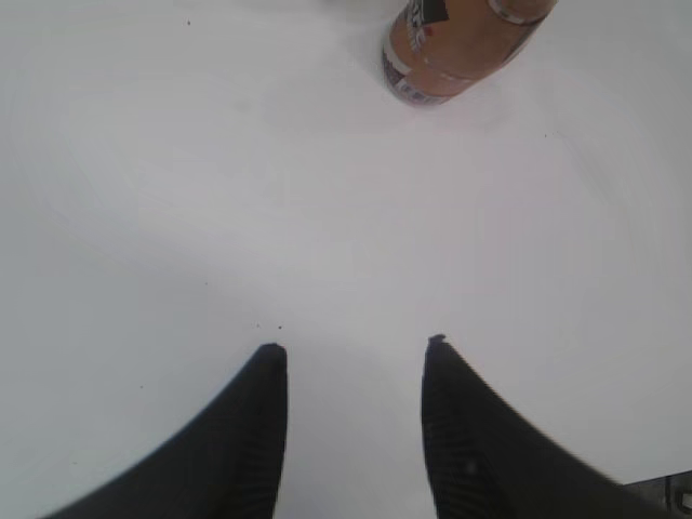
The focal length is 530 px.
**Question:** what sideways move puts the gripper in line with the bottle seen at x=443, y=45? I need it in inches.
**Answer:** 1.7 in right.

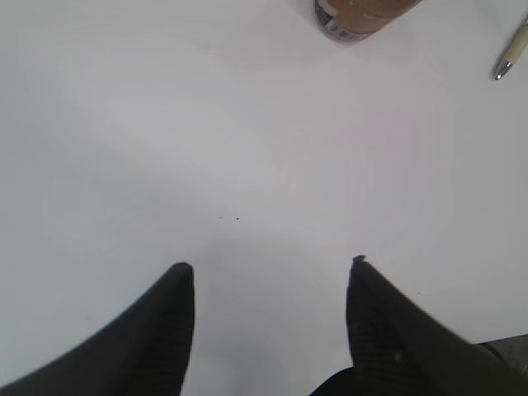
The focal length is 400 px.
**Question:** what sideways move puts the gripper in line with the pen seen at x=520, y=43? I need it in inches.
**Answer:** 8.3 in right.

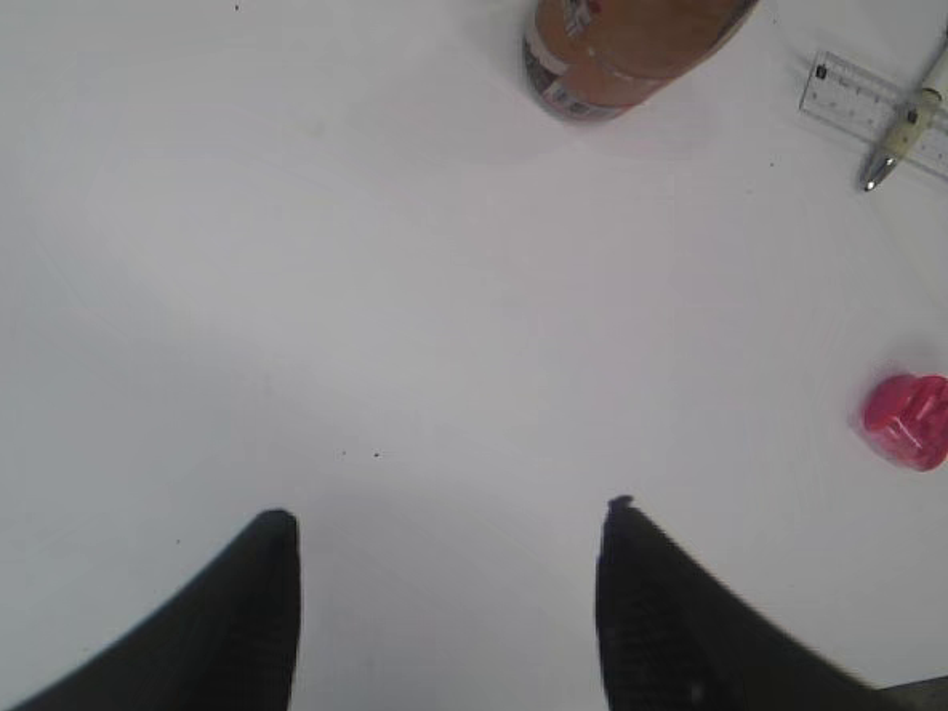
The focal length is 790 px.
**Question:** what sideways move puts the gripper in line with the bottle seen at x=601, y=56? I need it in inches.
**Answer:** 2.1 in right.

